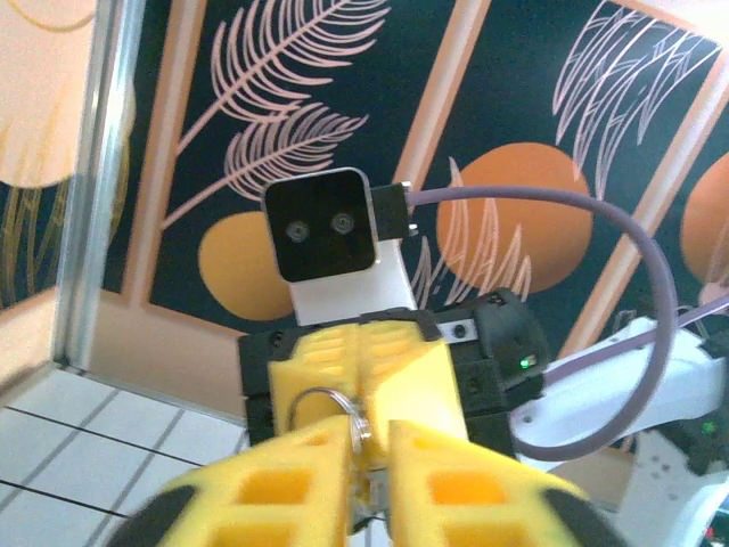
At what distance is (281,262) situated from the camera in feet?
0.62

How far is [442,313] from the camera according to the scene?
202 millimetres

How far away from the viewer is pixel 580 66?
0.59 m

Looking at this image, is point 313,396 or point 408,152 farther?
point 408,152

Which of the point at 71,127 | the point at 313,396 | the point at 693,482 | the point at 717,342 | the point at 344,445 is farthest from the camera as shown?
the point at 71,127

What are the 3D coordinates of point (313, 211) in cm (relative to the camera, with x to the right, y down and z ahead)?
(-2.0, -2.6, 18.5)

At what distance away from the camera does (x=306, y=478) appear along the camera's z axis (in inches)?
2.73

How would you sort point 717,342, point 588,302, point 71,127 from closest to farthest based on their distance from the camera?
point 717,342, point 71,127, point 588,302

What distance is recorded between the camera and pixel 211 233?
0.68 m

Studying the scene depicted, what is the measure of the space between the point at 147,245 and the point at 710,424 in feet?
2.31

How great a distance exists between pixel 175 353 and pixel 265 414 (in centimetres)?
63.8

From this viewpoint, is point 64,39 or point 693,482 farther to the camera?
point 64,39

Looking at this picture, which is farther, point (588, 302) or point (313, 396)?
point (588, 302)

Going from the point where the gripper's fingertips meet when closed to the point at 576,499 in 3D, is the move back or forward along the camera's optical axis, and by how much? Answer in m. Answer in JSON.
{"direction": "back", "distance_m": 0.032}

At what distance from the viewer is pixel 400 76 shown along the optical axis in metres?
0.60

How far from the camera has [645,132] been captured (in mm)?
619

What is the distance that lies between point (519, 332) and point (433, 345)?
141 millimetres

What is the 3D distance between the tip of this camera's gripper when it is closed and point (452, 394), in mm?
36

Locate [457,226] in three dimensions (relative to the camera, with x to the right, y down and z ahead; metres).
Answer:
(0.141, -0.074, 0.669)

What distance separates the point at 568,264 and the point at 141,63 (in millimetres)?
676

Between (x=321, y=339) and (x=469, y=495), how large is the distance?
8.4 centimetres

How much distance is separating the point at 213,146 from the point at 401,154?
26.8 centimetres

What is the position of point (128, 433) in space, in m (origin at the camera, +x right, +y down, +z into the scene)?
(-0.316, 0.213, 0.604)

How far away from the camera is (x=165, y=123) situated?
0.63 metres

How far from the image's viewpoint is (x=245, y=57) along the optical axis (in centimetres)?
60.1

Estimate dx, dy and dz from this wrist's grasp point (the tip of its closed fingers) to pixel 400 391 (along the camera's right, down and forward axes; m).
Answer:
(0.007, -0.007, 0.011)

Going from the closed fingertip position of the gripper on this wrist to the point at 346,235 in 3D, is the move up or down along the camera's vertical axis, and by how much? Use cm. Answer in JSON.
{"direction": "up", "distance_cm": 5.1}
